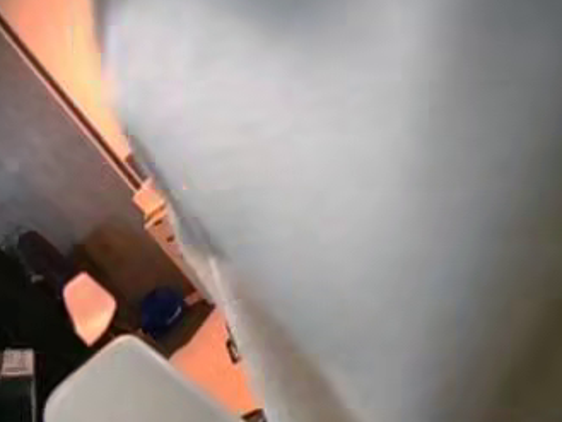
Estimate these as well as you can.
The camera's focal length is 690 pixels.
Pixel (258, 327) has a depth from the camera of 62 mm.
The z-distance from the camera to pixel (451, 281) is 55 mm.
The straight-line distance between pixel (518, 263) and pixel (451, 281) is 5 mm.
